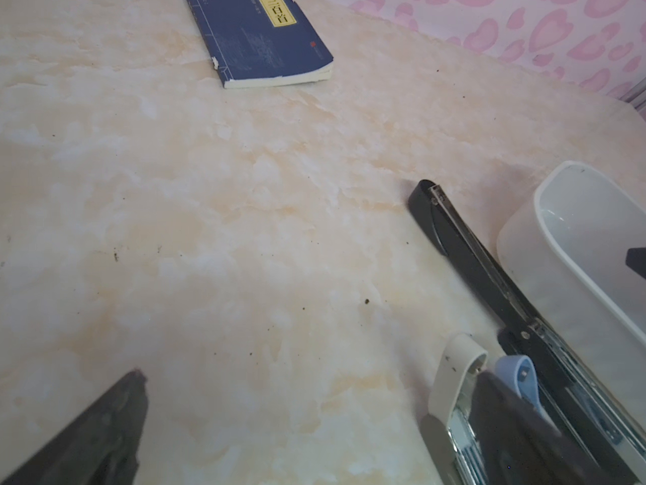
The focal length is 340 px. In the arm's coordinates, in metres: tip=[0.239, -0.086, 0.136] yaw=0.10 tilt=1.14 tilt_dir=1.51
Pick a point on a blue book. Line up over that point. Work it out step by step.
Blue book: at (266, 47)
Spot straight below the gripper: (227, 435)
Error right in the image ≈ -0.004 m
Error up in the image ≈ 0.339 m
Image right, in the arm's axes = (cos(yaw), sin(yaw)) = (cos(0.10), sin(0.10)) = (0.995, 0.100)
Image up, in the arm's axes = (-sin(yaw), cos(yaw)) = (-0.100, 0.995)
Move = error right × image right + error up × image up = -0.004 × (0.995, 0.100) + 0.339 × (-0.100, 0.995) = (-0.038, 0.337) m
New position = tip + move = (0.239, -0.086) + (-0.038, 0.337) = (0.201, 0.251) m
Length of the move = √((-0.038)² + 0.337²) = 0.339 m
Lined up to begin with (within 0.02 m)? 0.339 ≥ 0.02, so no
